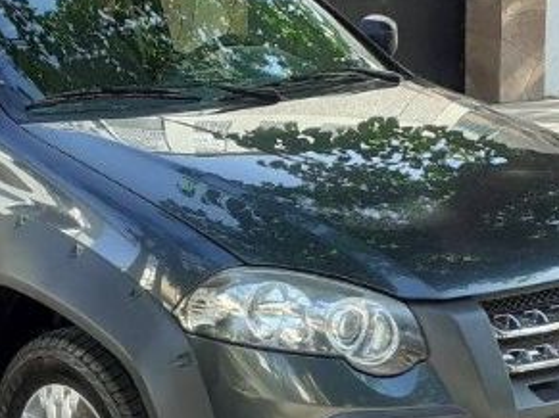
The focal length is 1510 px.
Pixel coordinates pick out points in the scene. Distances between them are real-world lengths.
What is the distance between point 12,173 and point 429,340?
4.09 ft

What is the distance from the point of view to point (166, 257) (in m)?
3.61

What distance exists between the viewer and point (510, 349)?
144 inches

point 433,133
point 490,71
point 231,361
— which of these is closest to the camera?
point 231,361

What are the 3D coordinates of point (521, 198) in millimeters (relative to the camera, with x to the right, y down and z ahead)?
(638, -27, 4067)

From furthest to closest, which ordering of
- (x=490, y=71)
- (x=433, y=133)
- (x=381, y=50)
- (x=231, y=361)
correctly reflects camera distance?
(x=490, y=71)
(x=381, y=50)
(x=433, y=133)
(x=231, y=361)

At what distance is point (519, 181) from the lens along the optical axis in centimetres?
419

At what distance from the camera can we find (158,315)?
3.57m

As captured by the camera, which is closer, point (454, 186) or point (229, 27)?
point (454, 186)

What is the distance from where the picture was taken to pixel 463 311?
11.7ft

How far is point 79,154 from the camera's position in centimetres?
399

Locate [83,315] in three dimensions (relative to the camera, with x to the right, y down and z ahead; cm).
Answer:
(-48, 26, 368)

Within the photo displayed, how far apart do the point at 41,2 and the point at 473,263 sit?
173 centimetres

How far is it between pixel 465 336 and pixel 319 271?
1.21ft

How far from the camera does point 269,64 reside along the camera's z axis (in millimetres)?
4921

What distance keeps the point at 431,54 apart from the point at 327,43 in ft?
26.1

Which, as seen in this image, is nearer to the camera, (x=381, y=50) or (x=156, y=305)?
(x=156, y=305)

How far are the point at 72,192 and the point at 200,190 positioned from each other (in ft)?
1.12

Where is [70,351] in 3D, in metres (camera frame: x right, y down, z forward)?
(-0.53, 0.36, 3.79)

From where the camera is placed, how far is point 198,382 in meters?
3.51

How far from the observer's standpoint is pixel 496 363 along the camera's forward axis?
357 centimetres

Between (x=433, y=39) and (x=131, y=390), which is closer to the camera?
(x=131, y=390)

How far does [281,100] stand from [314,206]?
89cm
